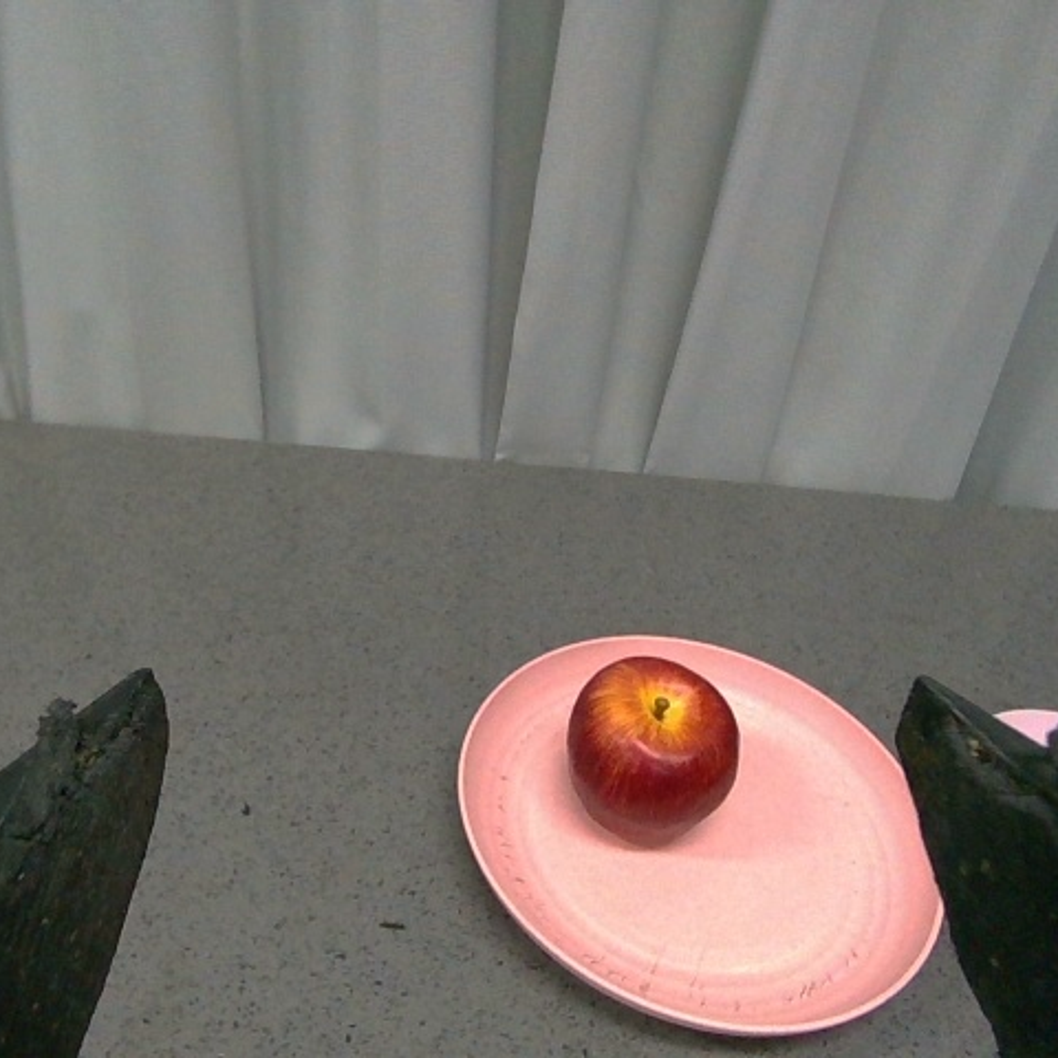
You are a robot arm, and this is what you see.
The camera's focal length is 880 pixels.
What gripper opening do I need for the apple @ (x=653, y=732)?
0.079 m

